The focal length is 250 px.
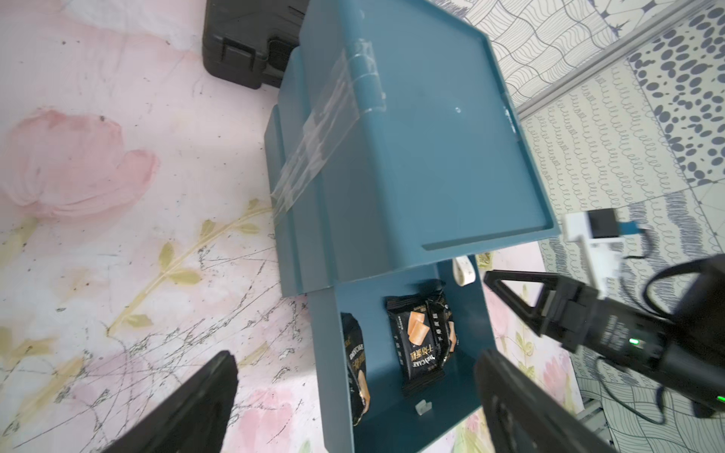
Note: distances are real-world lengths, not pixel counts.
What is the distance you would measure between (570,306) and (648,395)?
543mm

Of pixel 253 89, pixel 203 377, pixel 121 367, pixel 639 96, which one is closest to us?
pixel 203 377

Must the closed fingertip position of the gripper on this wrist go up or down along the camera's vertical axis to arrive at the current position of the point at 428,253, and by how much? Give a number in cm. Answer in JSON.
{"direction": "up", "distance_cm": 3.4}

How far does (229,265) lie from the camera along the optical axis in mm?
286

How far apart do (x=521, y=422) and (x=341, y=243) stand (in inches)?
4.66

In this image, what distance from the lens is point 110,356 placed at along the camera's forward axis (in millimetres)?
220

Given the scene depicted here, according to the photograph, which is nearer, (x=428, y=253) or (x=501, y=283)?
(x=428, y=253)

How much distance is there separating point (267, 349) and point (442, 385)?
193 millimetres

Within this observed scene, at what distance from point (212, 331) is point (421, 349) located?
0.22 meters

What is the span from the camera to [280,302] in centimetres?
30.2

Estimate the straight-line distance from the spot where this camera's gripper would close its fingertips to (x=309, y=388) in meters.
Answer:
0.24

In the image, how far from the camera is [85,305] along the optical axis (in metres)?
0.22

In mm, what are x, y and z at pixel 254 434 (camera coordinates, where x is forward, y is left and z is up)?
(254, 103, -201)

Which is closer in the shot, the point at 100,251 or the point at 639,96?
the point at 100,251

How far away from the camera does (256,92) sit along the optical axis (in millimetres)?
366

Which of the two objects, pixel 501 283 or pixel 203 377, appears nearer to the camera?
pixel 203 377

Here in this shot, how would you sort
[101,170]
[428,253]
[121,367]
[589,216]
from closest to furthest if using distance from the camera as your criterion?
1. [428,253]
2. [121,367]
3. [101,170]
4. [589,216]

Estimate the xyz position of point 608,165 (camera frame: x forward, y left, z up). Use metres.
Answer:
(0.614, -0.607, 0.125)

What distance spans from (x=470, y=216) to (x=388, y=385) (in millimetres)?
192

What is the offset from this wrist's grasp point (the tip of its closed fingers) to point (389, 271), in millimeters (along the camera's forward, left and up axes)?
(34, -16, 26)

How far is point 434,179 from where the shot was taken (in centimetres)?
15.6

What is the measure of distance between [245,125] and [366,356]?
31.0cm

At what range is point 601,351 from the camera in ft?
0.84

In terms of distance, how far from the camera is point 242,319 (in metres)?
0.28

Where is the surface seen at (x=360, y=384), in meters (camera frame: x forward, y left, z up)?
(0.213, -0.002, -0.129)

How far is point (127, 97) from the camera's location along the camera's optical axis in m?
0.28

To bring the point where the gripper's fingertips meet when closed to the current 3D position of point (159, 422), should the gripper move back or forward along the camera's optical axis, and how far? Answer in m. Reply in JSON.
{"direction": "back", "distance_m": 0.033}
